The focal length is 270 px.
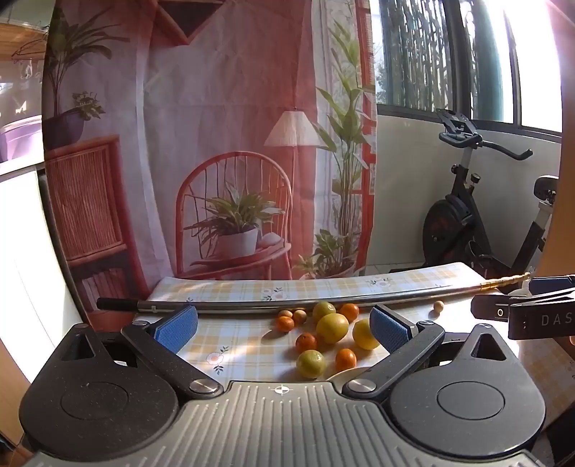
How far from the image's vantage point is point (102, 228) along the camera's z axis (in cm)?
57.8

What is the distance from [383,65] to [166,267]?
1733 mm

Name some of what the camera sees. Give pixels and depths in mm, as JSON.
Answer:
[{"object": "checked tablecloth", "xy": [244, 345], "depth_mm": 472}, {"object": "long metal pole", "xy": [287, 305], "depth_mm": 548}, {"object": "printed backdrop curtain", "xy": [215, 143], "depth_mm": 703}, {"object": "pale plate", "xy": [346, 373], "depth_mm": 369}]

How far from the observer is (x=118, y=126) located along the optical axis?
525 millimetres

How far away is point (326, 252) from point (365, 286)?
48.0 cm

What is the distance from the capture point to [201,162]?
2.284ft

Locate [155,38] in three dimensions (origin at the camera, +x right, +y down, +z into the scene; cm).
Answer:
(-33.1, -53.5, 49.1)

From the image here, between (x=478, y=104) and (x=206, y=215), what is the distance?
1891 millimetres

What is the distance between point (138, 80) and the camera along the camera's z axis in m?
0.515

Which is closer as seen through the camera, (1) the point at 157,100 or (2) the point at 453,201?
(1) the point at 157,100

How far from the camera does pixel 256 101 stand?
2.395 ft

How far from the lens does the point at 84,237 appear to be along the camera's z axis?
55.2 cm

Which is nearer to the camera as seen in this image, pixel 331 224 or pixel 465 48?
pixel 331 224

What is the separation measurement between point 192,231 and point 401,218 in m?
1.335

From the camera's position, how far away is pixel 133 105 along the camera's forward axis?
531 mm

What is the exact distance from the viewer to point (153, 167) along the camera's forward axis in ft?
2.041

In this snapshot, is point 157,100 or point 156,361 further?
point 157,100

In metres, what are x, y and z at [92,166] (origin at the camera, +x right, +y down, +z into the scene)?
(-0.460, -0.185, 0.516)
